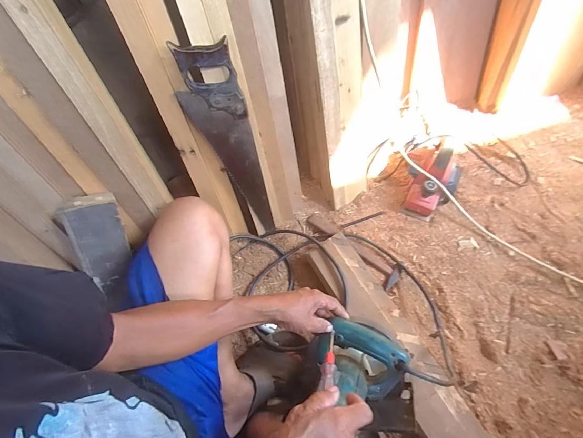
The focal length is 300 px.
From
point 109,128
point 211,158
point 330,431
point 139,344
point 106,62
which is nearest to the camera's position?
point 330,431

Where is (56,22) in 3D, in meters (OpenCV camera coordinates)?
(-0.299, -0.250, 0.378)

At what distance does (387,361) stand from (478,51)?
998 millimetres

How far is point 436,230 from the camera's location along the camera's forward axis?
82.3cm

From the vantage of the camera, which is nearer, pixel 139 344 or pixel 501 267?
pixel 139 344

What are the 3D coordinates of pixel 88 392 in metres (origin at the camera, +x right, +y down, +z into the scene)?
(-0.201, 0.172, 0.294)

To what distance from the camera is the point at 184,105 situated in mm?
527

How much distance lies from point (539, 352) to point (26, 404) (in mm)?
911

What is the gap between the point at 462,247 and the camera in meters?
0.794

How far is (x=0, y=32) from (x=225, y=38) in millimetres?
274

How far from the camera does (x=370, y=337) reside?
524 millimetres

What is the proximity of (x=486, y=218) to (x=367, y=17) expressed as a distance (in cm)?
61.3

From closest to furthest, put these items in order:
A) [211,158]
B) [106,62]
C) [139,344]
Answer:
[139,344] → [211,158] → [106,62]

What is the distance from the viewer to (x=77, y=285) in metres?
0.361

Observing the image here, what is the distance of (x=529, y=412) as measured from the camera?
2.090 ft

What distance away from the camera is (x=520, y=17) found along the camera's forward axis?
0.835 metres

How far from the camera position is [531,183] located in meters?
0.876

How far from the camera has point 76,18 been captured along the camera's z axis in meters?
0.639

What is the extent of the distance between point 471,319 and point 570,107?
2.877 ft

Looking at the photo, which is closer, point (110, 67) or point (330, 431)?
point (330, 431)

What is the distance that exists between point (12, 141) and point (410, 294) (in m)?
0.834

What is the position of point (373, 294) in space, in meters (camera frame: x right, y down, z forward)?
(0.196, 0.179, 0.705)

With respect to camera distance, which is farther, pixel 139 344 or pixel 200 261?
pixel 200 261
